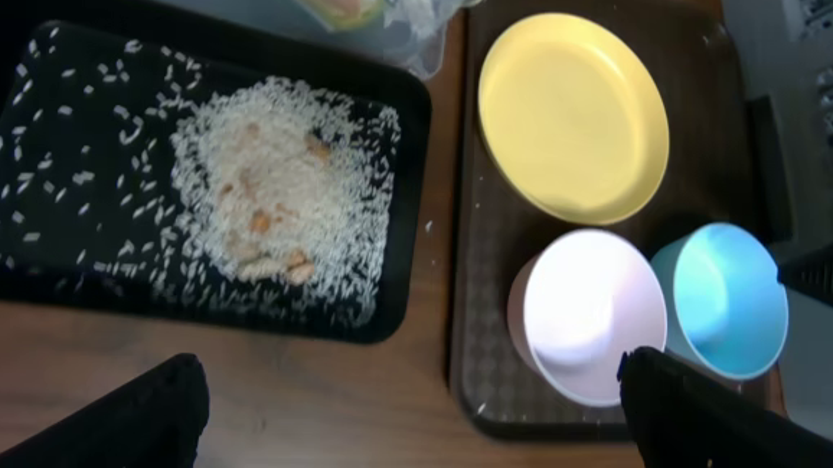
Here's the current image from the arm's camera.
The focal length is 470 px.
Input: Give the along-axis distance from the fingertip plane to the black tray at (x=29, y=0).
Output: 9.2 in.
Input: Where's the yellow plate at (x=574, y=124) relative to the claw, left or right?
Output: Right.
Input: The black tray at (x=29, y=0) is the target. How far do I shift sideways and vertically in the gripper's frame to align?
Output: Left by 9.0 in, then up by 2.5 in.
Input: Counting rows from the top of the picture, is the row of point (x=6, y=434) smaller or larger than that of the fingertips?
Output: Larger.
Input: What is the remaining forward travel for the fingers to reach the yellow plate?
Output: 12.8 in.
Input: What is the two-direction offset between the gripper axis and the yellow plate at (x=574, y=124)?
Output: Right by 5.6 in, then down by 1.6 in.
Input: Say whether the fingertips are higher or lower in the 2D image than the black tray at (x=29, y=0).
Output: Lower.
